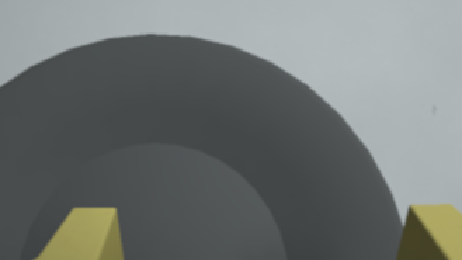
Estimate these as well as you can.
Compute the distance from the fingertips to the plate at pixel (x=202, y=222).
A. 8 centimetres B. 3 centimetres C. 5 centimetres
A
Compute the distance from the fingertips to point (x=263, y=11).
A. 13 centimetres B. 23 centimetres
A
